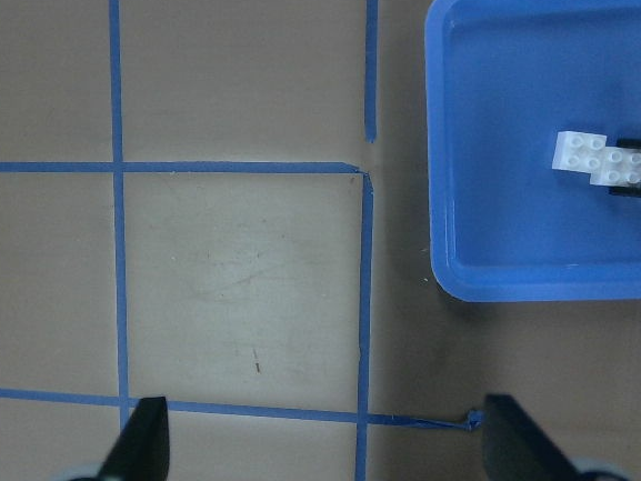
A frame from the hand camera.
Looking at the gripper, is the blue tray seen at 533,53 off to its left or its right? Right.
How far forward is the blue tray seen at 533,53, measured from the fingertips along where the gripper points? 11.9 inches.
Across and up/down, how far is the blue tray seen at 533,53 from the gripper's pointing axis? Right 7.7 inches, up 6.5 inches.
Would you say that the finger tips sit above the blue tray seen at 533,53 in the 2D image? No.
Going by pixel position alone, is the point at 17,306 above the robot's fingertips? Yes.
